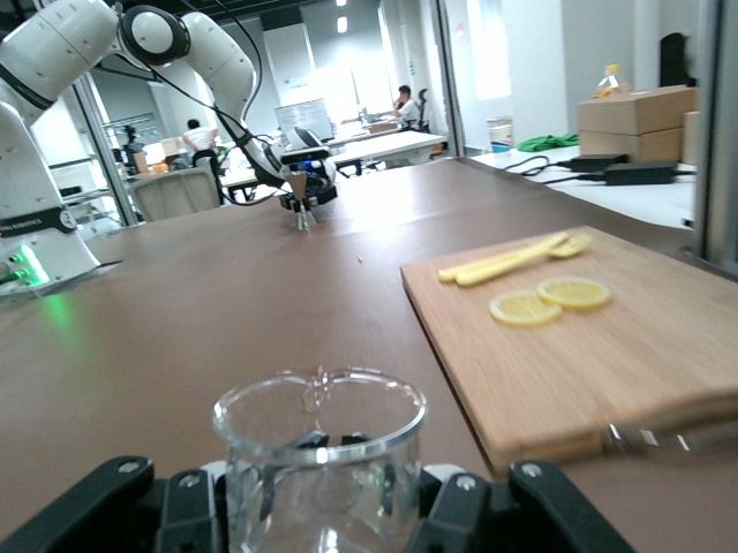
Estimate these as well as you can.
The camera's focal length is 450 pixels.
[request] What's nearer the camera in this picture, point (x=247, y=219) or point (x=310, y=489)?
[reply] point (x=310, y=489)
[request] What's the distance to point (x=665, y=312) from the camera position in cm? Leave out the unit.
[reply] 32.9
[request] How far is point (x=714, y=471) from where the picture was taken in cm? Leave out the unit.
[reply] 21.7
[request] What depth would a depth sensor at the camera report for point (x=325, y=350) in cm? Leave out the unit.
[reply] 41.7
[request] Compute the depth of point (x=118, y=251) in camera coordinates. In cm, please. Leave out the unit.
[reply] 114.2
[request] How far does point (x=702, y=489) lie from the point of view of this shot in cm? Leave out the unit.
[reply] 21.0
